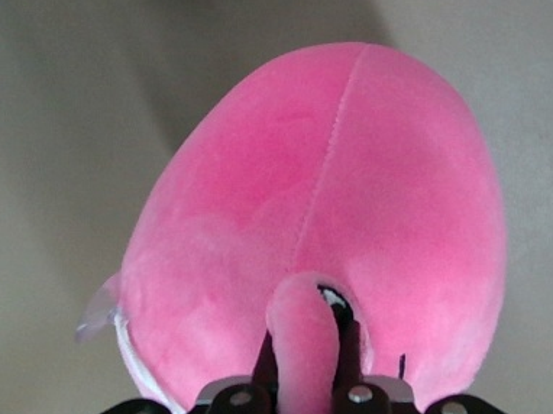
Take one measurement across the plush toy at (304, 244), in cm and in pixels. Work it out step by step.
Physical size ≈ 13.9 cm
Endpoints: (177, 154), (477, 367)
Size in the image = sqrt((477 - 177)^2 + (367 - 154)^2) = 368 px
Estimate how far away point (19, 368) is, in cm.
47.9
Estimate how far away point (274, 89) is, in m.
0.215
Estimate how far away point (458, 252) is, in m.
0.195
